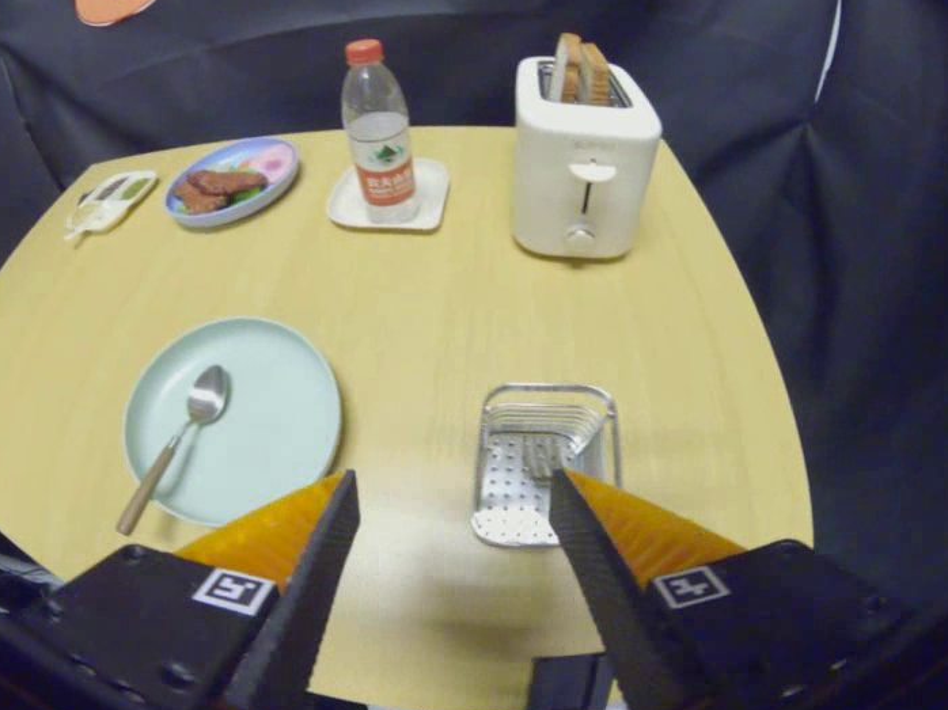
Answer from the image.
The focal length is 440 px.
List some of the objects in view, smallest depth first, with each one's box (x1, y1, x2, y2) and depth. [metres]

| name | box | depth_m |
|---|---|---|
| metal wire basket | [470, 383, 622, 547] | 0.299 |
| light green plate | [125, 318, 341, 525] | 0.313 |
| spoon with wooden handle | [117, 365, 228, 536] | 0.325 |
| white toaster | [513, 57, 661, 259] | 0.329 |
| bread slice | [577, 42, 611, 106] | 0.338 |
| bread slice | [546, 33, 581, 103] | 0.359 |
| plastic water bottle | [342, 39, 418, 224] | 0.371 |
| small white dish | [326, 157, 450, 232] | 0.513 |
| small white dish | [65, 170, 159, 242] | 0.546 |

